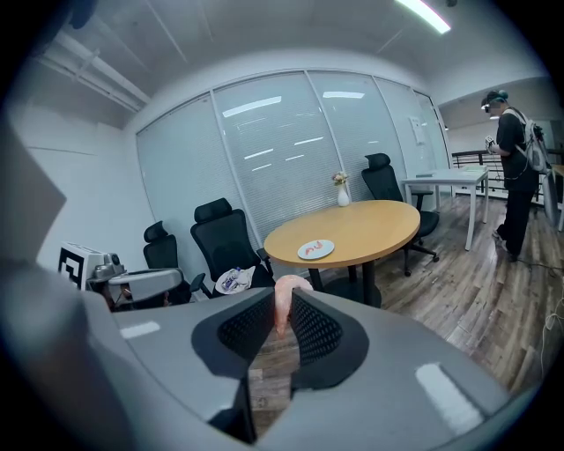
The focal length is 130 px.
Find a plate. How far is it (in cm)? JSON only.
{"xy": [316, 248], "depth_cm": 53.2}
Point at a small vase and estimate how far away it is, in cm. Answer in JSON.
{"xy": [341, 190], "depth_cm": 110.0}
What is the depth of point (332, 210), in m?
1.093
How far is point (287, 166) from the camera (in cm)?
123.5
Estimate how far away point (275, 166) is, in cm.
122.5
